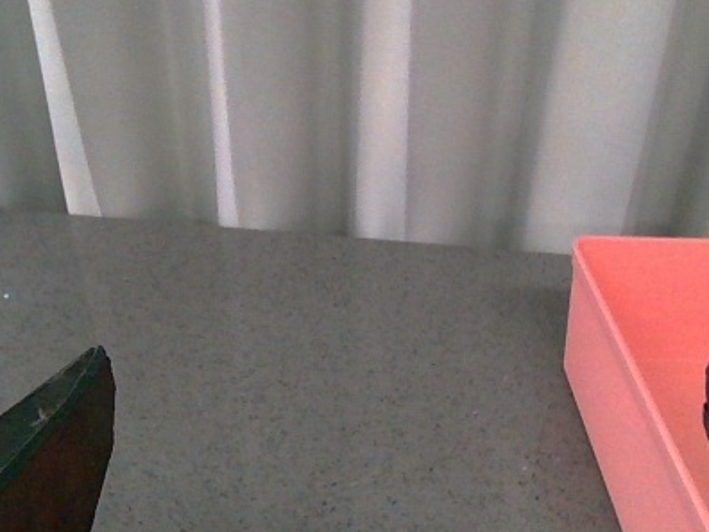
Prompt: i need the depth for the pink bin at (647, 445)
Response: 14.6 inches

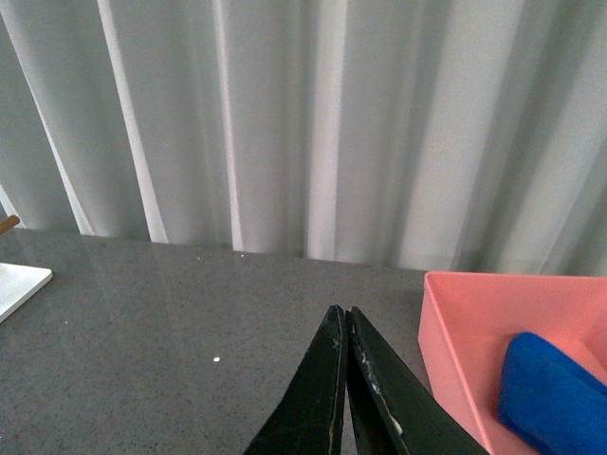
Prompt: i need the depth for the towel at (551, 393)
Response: 14.3 inches

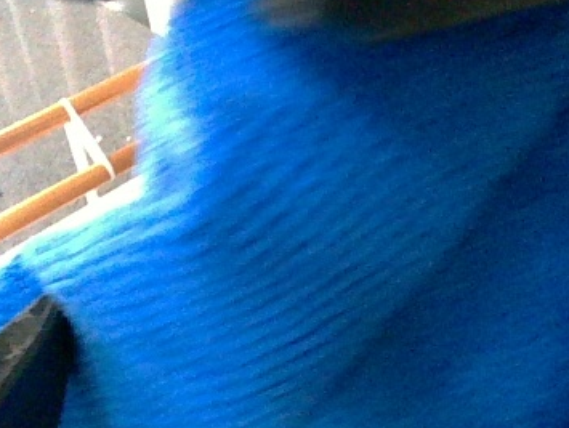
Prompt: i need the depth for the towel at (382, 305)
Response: 3.2 inches

